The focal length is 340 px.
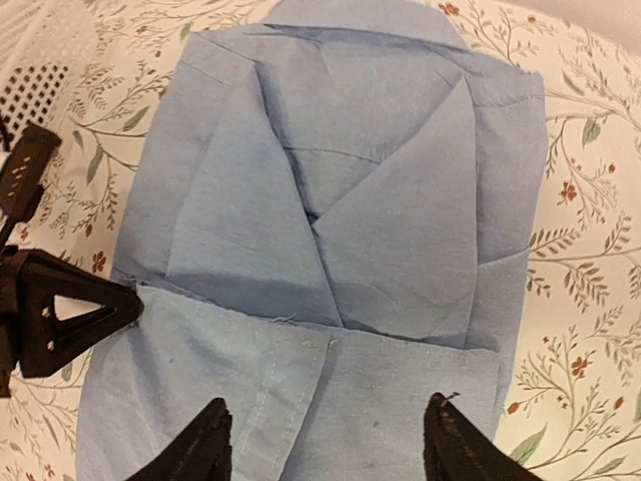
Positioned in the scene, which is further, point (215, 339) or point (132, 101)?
point (132, 101)

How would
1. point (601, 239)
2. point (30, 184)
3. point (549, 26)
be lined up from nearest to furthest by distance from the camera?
point (30, 184), point (601, 239), point (549, 26)

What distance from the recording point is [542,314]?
0.172 metres

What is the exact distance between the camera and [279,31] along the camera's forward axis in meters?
0.241

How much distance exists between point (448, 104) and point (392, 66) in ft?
0.163

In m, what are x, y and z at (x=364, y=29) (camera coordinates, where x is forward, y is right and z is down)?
(0.222, 0.031, -0.157)

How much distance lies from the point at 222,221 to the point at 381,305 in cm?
10.3

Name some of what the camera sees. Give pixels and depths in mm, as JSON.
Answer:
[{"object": "blue cloth", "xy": [341, 221], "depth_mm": 186}]

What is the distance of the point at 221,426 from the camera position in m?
0.085

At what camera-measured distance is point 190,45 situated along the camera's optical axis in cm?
25.8

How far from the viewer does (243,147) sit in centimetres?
20.5

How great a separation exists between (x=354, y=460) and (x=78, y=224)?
0.893 ft

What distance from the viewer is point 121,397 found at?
0.180 metres

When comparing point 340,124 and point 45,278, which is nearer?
point 45,278

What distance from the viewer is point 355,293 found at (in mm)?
176

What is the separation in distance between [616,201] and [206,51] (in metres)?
0.341

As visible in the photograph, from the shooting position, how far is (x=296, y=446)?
0.163 meters

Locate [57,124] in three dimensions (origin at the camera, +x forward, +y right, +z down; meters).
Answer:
(0.268, -0.276, -0.119)
